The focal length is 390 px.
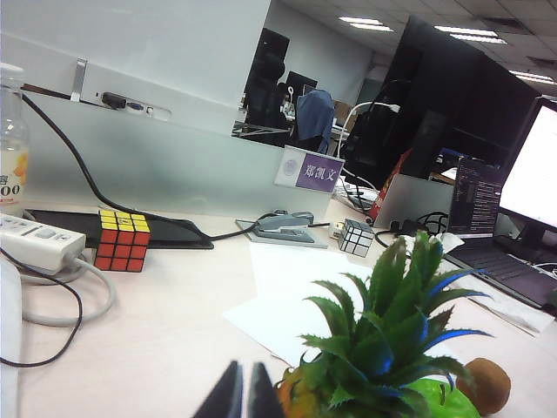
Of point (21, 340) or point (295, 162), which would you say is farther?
point (295, 162)

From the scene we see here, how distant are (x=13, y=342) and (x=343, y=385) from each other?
10.71 inches

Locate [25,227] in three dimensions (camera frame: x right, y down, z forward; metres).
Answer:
(-0.292, 0.020, 0.446)

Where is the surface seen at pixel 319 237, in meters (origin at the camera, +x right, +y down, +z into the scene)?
(0.076, 0.061, 0.878)

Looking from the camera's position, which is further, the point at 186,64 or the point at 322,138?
the point at 322,138

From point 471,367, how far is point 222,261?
365mm

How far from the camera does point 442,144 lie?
1253mm

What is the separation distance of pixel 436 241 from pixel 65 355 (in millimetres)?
327

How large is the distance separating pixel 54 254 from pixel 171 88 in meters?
0.476

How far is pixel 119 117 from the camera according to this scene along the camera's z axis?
0.634 metres

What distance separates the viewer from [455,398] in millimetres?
359

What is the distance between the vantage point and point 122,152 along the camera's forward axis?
65.9 centimetres

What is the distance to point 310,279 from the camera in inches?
25.74

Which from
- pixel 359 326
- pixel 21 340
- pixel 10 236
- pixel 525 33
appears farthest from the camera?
pixel 525 33

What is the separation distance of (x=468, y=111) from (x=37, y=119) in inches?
47.92

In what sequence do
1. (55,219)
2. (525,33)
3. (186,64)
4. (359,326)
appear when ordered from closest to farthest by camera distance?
(359,326), (55,219), (186,64), (525,33)

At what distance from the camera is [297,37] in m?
6.011

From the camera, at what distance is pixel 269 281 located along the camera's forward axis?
1.974 feet

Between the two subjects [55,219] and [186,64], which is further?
[186,64]

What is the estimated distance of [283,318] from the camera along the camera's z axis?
51.7 cm

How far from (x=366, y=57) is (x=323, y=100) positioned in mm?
3212

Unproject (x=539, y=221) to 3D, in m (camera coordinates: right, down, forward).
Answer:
(0.768, 0.035, 1.205)

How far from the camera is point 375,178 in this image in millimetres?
1252
